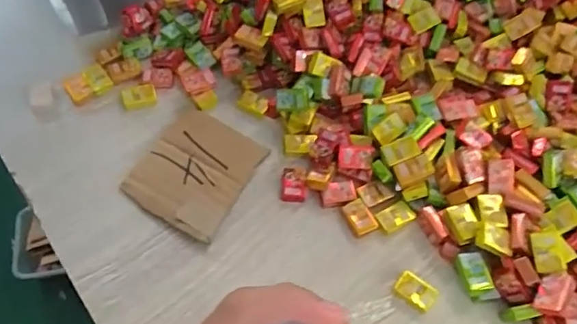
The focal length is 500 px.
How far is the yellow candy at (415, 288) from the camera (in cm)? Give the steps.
Edges: (397, 278), (433, 303)
Actual size: about 3.0 cm
Size in the image = sqrt((433 - 397)^2 + (303 - 278)^2) = 44 px
Distance from the camera = focal length * actual size / size in the image = 500 * 3.0 / 44 = 34.1 cm
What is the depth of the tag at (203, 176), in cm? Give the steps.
Edges: (224, 124), (161, 219)
Actual size: about 8.7 cm
Size in the image = sqrt((224 - 161)^2 + (219 - 124)^2) = 114 px
Distance from the camera = focal length * actual size / size in the image = 500 * 8.7 / 114 = 38.2 cm
